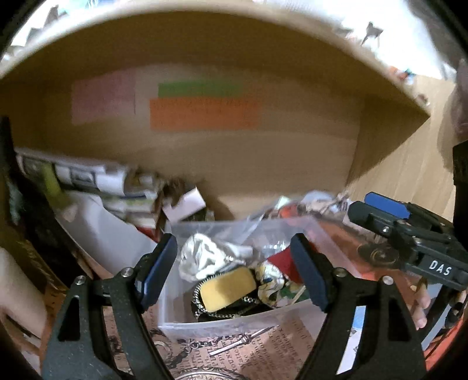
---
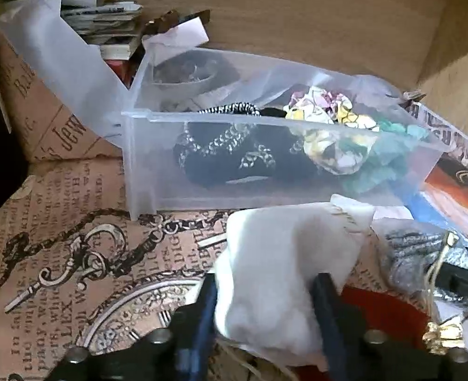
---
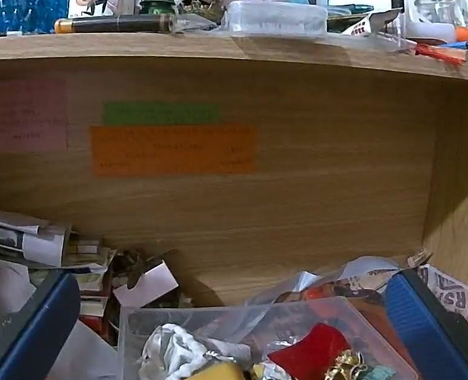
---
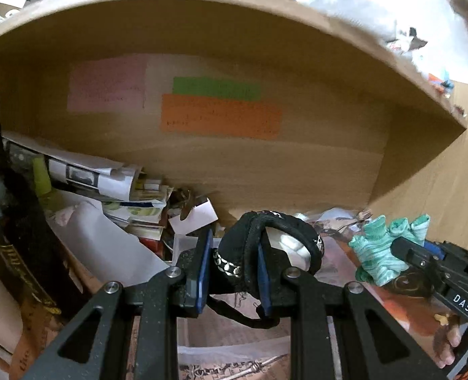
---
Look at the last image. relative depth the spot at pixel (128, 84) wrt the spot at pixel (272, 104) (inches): -2.6
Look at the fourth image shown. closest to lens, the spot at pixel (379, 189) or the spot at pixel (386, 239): spot at pixel (386, 239)
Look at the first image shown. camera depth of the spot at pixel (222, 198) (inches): 16.0
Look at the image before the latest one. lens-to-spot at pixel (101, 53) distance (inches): 8.2
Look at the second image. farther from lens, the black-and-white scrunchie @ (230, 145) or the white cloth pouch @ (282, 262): black-and-white scrunchie
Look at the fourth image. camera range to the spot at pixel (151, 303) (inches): 2.4
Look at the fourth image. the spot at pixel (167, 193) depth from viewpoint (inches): 12.1
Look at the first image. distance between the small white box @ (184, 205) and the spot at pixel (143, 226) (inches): 3.2
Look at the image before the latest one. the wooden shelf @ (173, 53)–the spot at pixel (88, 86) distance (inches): 9.2
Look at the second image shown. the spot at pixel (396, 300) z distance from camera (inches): 5.6
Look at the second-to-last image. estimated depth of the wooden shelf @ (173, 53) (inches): 8.6
